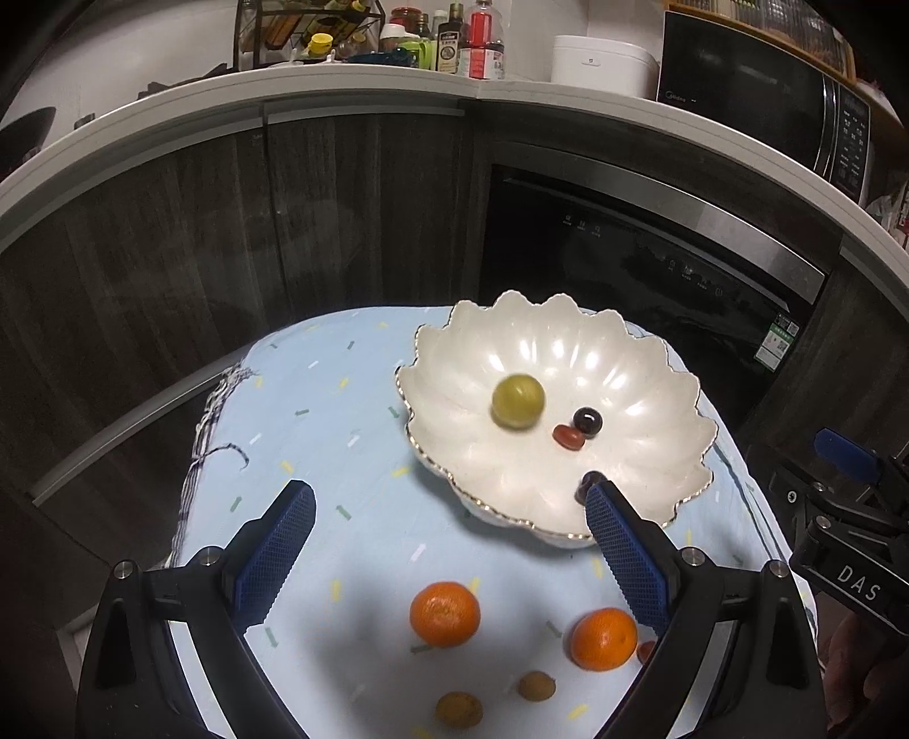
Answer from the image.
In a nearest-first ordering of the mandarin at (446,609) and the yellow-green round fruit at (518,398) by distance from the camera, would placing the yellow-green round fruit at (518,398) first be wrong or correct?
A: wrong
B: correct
A
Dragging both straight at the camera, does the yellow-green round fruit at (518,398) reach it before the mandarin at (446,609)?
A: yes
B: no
B
